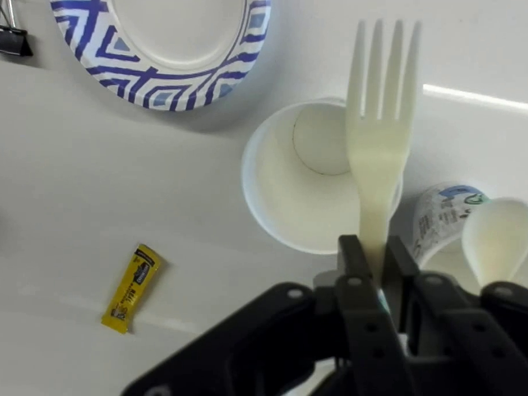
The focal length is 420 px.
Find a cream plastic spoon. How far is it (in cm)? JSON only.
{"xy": [498, 234], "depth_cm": 21.6}
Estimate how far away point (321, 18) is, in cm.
30.0
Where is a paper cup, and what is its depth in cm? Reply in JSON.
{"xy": [294, 202], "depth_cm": 26.9}
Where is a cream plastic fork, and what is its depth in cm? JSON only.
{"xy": [379, 141], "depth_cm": 15.8}
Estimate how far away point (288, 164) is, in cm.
30.9
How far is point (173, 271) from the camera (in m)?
0.403
